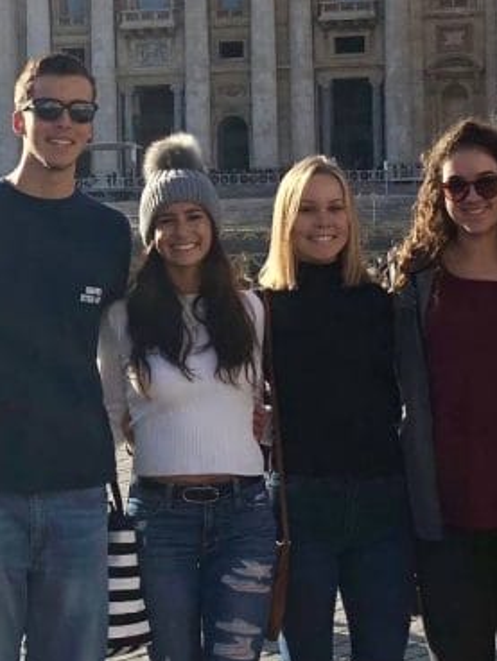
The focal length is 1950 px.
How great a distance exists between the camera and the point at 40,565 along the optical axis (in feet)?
18.7

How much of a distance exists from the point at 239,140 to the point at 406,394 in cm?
5940

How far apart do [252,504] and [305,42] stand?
58540mm

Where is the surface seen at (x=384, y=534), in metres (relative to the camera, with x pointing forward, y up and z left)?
(6.06, -0.63, -0.42)

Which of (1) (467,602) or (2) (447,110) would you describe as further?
(2) (447,110)

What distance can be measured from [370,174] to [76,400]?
54997 millimetres

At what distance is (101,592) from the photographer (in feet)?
19.0

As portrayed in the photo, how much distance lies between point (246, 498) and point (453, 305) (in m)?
0.88

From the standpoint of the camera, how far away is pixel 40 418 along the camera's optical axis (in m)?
5.65

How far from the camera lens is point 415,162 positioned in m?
62.4

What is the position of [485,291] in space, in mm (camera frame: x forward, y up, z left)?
(6055, 123, -734)

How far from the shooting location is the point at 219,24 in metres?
64.4

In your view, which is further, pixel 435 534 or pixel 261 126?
pixel 261 126

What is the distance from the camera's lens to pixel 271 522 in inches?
232

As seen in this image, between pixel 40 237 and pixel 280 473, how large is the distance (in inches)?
40.2

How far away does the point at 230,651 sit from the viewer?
19.1 feet

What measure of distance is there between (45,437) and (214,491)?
0.54m

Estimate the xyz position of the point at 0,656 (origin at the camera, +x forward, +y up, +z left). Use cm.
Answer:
(565, -93, 71)

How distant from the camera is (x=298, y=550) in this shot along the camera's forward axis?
6039mm

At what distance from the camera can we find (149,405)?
231 inches
